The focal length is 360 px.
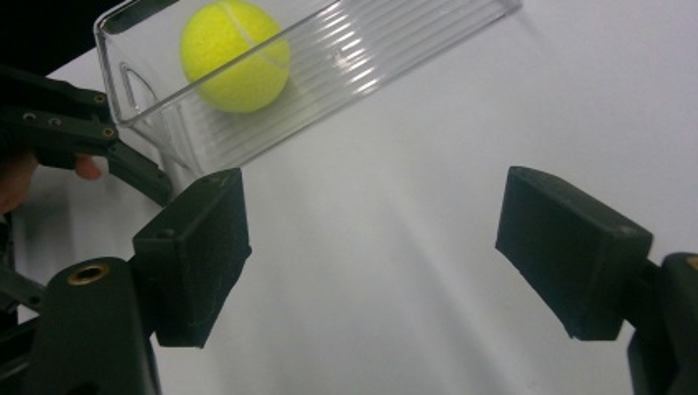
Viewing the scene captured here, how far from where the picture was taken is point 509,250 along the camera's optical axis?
0.326ft

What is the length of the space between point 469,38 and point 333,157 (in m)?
0.125

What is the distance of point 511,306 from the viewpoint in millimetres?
170

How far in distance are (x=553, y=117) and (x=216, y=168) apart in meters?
0.214

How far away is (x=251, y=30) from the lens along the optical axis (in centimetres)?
21.1

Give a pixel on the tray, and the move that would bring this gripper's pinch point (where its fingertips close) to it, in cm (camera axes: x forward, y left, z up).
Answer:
(428, 41), offset (13.6, -4.8, 11.7)

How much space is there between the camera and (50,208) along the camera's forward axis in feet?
0.891

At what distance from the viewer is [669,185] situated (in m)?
0.176

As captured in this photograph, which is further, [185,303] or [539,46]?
[539,46]

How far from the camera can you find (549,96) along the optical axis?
0.212 metres

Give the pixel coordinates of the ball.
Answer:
(234, 55)

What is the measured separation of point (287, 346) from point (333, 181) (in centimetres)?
9.7

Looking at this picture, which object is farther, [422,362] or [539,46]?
[539,46]

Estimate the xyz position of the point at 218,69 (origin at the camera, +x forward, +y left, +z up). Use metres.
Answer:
(0.178, 0.065, 0.064)

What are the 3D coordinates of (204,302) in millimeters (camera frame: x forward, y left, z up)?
(78, 31, -23)

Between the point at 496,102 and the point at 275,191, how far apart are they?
0.148m

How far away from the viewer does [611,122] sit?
0.196 meters

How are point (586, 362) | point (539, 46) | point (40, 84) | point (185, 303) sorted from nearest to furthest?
point (185, 303) → point (586, 362) → point (40, 84) → point (539, 46)

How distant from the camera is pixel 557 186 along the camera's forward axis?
8.7cm
